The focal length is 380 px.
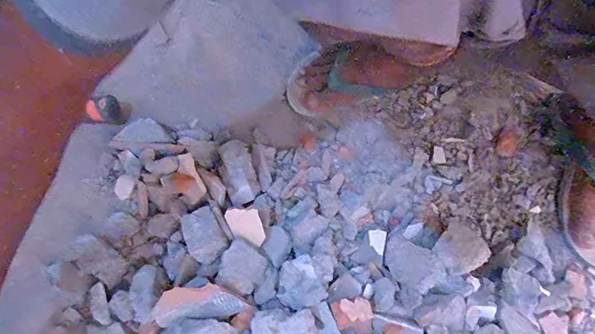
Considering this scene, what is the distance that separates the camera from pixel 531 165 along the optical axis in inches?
21.46

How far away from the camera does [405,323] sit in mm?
441

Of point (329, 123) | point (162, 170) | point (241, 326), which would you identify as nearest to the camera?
point (241, 326)

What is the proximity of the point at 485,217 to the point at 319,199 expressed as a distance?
23.0 cm

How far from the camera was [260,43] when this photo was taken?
61.9cm

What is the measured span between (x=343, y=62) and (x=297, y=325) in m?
0.372

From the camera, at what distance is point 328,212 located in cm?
50.8

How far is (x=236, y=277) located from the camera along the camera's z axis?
46.5 centimetres

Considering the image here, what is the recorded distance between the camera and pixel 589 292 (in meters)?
0.481

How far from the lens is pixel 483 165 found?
0.550 m

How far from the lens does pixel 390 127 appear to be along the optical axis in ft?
1.880

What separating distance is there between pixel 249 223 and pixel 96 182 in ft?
0.784

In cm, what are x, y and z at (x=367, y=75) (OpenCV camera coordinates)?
(10.7, -14.0, 57.8)

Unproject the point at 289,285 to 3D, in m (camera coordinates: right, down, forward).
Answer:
(-0.010, 0.140, 0.449)

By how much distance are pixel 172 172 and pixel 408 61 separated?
385 mm

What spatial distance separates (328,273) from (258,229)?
0.101 metres

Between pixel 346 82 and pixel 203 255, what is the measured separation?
0.324m

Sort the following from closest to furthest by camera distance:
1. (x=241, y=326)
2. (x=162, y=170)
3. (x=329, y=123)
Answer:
(x=241, y=326) → (x=162, y=170) → (x=329, y=123)

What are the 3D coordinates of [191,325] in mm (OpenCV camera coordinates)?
(-113, 169, 404)

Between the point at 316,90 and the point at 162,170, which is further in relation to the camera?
the point at 316,90

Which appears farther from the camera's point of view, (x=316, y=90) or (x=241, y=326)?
(x=316, y=90)

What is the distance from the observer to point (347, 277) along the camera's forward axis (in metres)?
0.467
